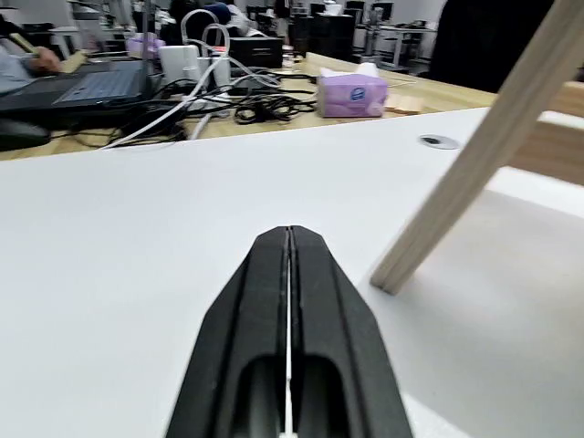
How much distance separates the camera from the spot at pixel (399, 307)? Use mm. 182 mm
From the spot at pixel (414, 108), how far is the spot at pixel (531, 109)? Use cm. 62 cm
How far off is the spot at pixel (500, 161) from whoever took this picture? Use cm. 12 cm
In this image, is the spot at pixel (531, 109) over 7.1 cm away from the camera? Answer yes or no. yes
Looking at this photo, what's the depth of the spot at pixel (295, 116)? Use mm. 577 mm
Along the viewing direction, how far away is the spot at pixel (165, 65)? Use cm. 57 cm
